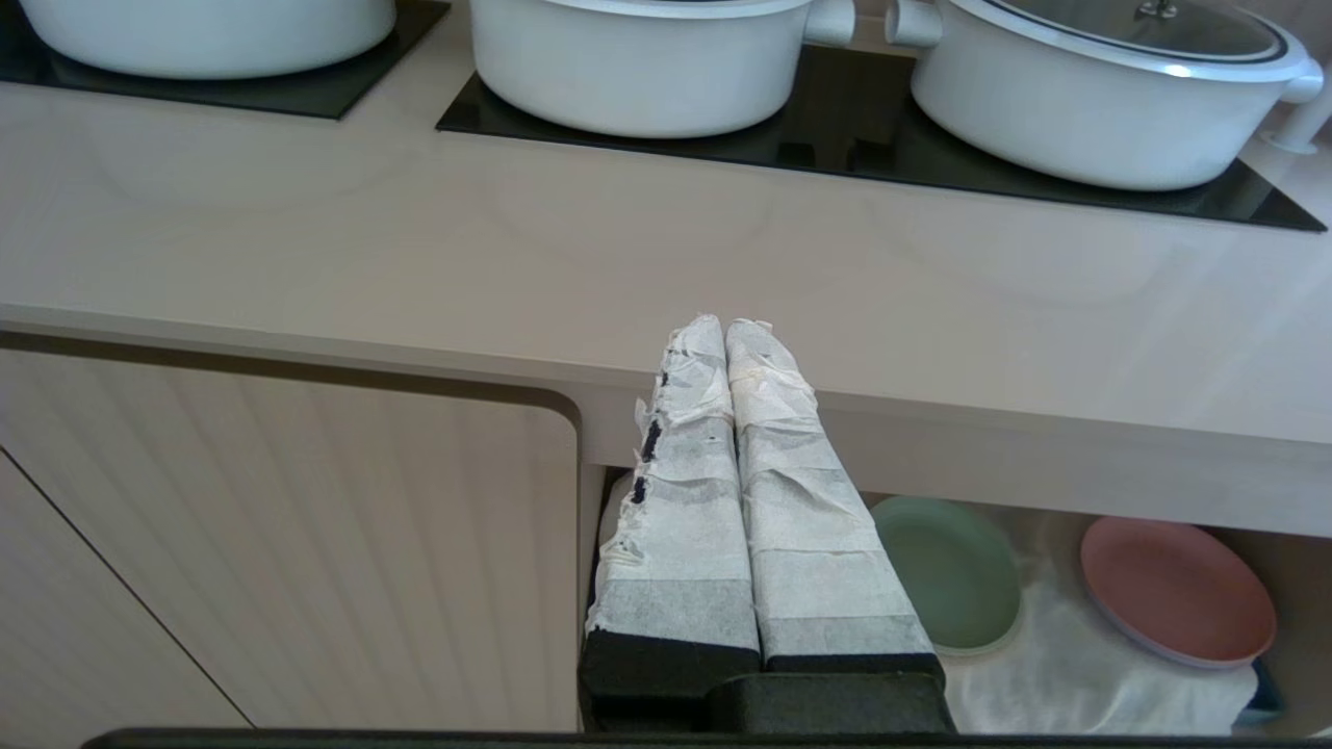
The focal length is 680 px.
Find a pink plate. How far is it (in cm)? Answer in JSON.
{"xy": [1176, 589], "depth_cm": 79.7}
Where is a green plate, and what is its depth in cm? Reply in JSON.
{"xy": [951, 572], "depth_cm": 79.5}
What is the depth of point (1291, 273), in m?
0.549
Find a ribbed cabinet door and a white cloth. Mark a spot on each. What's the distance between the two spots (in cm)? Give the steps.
Ribbed cabinet door: pixel (291, 540), depth ≈ 52.5 cm
White cloth: pixel (1073, 676), depth ≈ 73.6 cm
Gap across the image ≈ 76.0 cm
Depth gap = 73.6 − 52.5 = 21.1 cm
Total distance = √(gap across the image² + depth gap²) = √(76.0² + 21.1²) = 78.9 cm
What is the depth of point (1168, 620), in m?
0.766
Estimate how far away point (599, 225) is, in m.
0.495
